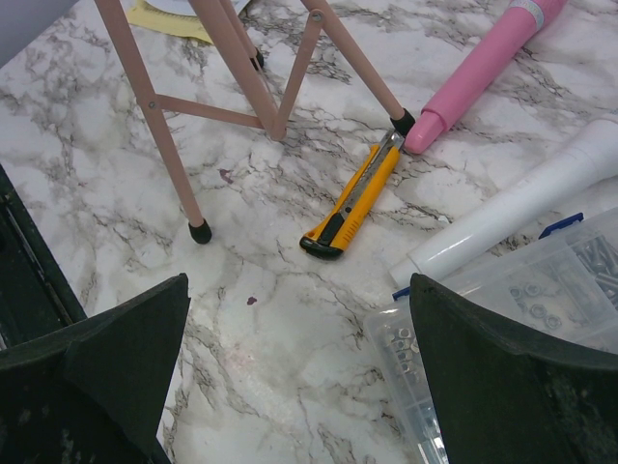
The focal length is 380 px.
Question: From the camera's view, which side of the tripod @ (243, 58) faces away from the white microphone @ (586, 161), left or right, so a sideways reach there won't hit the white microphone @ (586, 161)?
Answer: Left.

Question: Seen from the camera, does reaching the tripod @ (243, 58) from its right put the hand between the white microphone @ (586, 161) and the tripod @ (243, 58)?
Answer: Yes.

